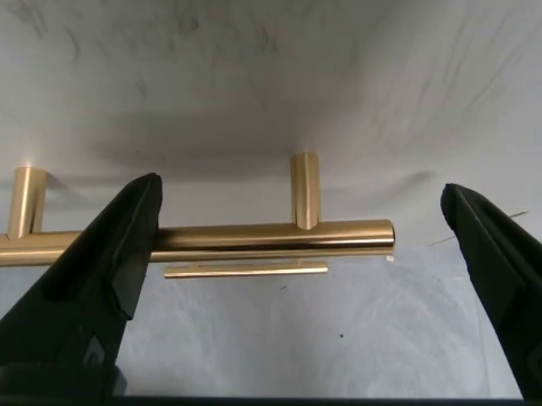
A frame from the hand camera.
<question>If I'm looking through this camera, how far away is pixel (180, 285), in cm?</question>
<answer>52.1 centimeters from the camera.</answer>
<question>depth of pixel (227, 293)
[cm]</question>
<answer>51.6 centimeters.</answer>
<question>how far pixel (163, 303) from pixel (288, 376)
[cm]</question>
<answer>Around 19.8 centimeters, point to point.</answer>
<question>Please give distance of pixel (180, 285) from pixel (188, 371). [cm]</question>
<answer>Around 11.5 centimeters.</answer>
<question>how far is it pixel (262, 289) to pixel (227, 293)
[cm]</question>
<answer>Approximately 4.9 centimeters.</answer>
<question>Where along the depth axis is pixel (188, 371), counting from the camera, in cm?</question>
<answer>I'd estimate 50.0 centimeters.</answer>
